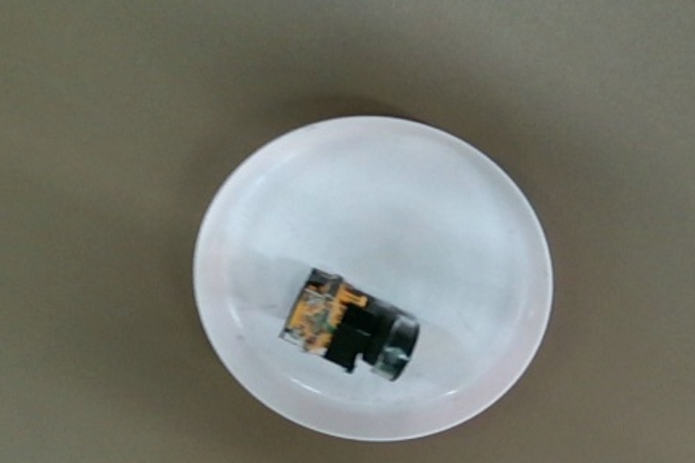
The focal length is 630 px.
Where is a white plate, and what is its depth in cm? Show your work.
Pixel: (384, 202)
Endpoints: (194, 278), (550, 278)
Apparent size = 550 - 194 = 356 px
Real size ≈ 18.5 cm
Distance = focal length × real size / apparent size = 630 × 18.5 / 356 = 32.7 cm
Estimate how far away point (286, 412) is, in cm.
36.1
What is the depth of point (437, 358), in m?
0.353
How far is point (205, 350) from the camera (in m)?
0.368
